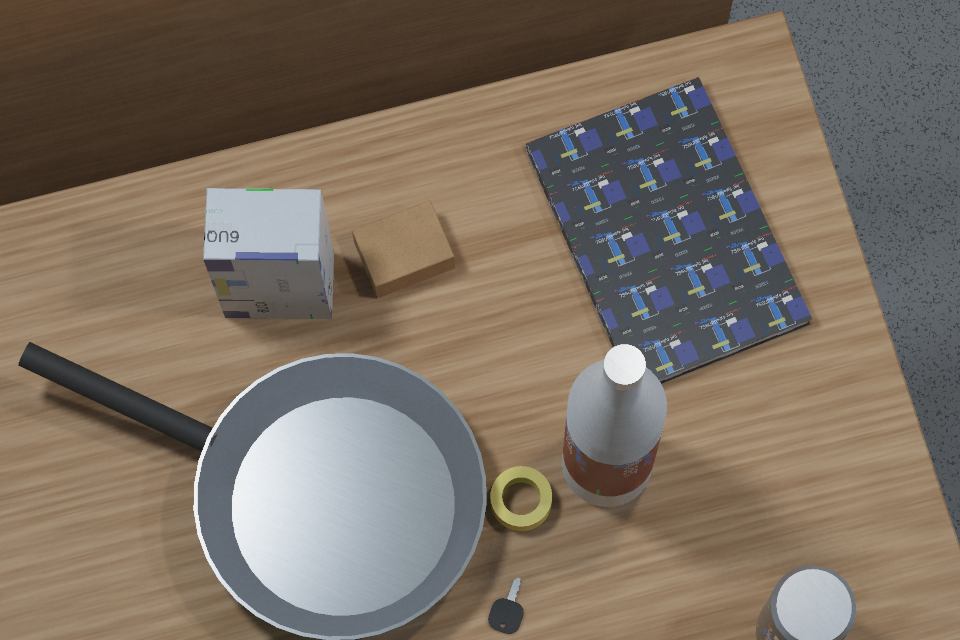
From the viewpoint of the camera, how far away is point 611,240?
81.09 inches

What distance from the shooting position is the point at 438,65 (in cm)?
235.4

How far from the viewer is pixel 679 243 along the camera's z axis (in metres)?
2.058

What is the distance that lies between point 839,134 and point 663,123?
3.508 ft

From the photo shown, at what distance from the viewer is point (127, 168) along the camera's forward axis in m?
2.393

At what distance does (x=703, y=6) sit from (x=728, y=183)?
370 millimetres

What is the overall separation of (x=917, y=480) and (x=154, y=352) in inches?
25.70

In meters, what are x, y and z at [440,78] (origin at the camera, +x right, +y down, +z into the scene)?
(-0.039, -0.239, 2.386)

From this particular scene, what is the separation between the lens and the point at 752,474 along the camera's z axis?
2016 millimetres

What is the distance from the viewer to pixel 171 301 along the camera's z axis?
206.5 cm

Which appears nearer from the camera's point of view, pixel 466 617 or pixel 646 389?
pixel 646 389

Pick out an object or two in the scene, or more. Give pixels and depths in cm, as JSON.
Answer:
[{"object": "book", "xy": [668, 232], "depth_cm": 206.1}, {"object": "pan", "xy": [323, 489], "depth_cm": 201.2}]

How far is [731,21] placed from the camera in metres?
3.160

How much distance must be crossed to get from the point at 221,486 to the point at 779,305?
0.494m

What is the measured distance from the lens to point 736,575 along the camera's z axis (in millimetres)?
1992

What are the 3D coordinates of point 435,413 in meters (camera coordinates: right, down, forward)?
(-0.037, 0.078, 2.006)

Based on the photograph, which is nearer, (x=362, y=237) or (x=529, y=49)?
(x=362, y=237)

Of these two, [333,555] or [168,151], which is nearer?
[333,555]
